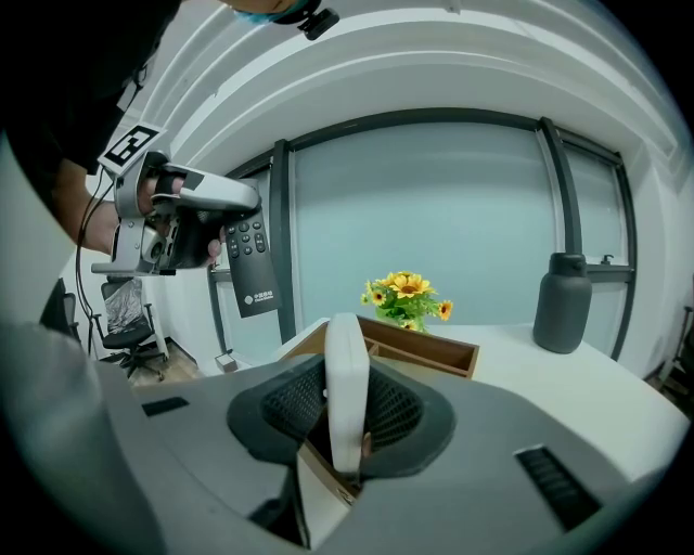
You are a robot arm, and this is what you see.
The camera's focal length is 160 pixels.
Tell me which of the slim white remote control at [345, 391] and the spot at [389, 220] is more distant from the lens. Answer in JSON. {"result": "spot at [389, 220]"}
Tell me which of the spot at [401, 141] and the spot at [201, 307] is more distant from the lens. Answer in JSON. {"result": "spot at [201, 307]"}
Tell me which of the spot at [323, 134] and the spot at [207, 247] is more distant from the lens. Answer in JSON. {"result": "spot at [323, 134]"}
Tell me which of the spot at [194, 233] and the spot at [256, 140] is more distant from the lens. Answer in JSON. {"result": "spot at [256, 140]"}
